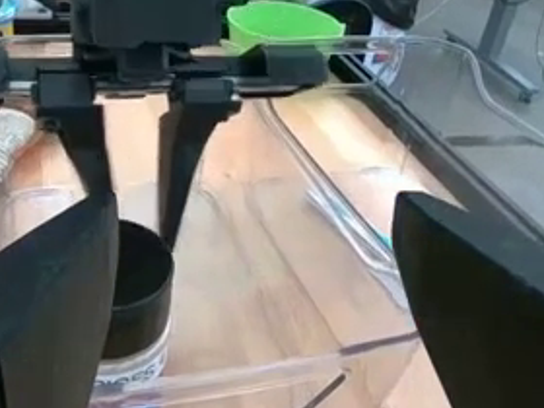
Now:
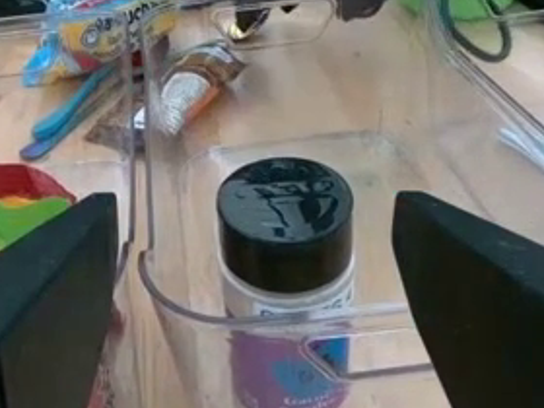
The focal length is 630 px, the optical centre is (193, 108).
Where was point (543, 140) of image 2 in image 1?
[339, 204]
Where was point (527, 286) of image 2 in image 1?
on the gripper
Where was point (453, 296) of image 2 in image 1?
on the gripper
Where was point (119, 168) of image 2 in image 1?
out of view
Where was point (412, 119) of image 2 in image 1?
[230, 173]
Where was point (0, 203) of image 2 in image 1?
out of view
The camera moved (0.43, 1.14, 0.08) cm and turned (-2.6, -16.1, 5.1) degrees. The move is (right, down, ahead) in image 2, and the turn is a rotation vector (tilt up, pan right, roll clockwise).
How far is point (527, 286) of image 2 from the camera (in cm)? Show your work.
In image 1: it moves with the camera, so can't triangulate
Depth by eye: about 7.0 cm
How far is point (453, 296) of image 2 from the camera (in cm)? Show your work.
In image 1: it moves with the camera, so can't triangulate
Depth by eye: about 8.5 cm
